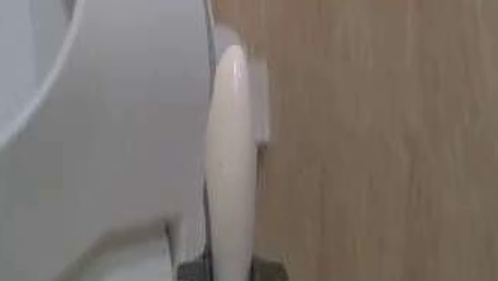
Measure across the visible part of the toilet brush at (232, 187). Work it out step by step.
Real size ≈ 1.8 cm
Edge pixels: (206, 187), (255, 187)
Size in pixels = 255 − 206 = 49 px
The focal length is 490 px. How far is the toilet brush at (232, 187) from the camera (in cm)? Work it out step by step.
Distance from the camera = focal length × real size ÷ size in pixels = 490 × 1.8 ÷ 49 = 18.0 cm
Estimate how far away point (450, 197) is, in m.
0.492
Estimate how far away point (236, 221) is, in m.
0.178
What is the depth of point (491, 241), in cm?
46.4
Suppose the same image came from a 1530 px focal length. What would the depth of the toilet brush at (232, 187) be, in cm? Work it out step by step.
Distance from the camera = focal length × real size ÷ size in pixels = 1530 × 1.8 ÷ 49 = 56.2 cm
